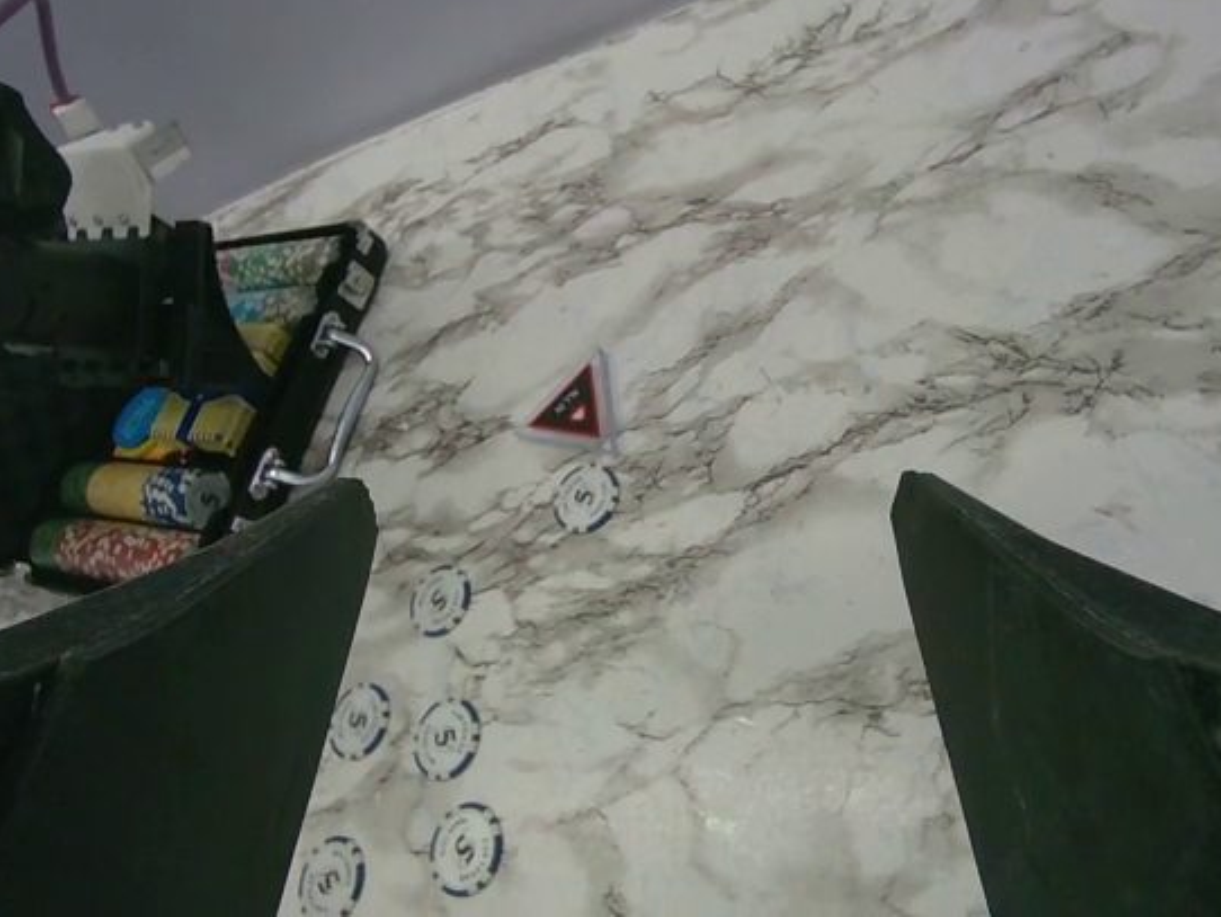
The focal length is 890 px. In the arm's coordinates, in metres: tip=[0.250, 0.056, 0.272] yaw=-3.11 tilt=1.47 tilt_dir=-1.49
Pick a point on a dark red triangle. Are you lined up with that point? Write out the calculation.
Dark red triangle: at (575, 415)
Going straight down, the gripper lands at: (948, 761)
Error right in the image ≈ -0.172 m
Error up in the image ≈ 0.199 m
Image right, in the arm's axes = (cos(yaw), sin(yaw)) = (cos(-3.11), sin(-3.11)) = (-1.000, -0.032)
Image up, in the arm's axes = (-sin(yaw), cos(yaw)) = (0.032, -1.000)
Move = error right * image right + error up * image up = -0.172 * (-1.000, -0.032) + 0.199 * (0.032, -1.000) = (0.178, -0.193) m
New position = tip + move = (0.250, 0.056) + (0.178, -0.193) = (0.428, -0.137) m
Length of the move = sqrt(0.178^2 + (-0.193)^2) = 0.263 m
Lined up (within 0.02 m)? 0.263 >= 0.02, so no
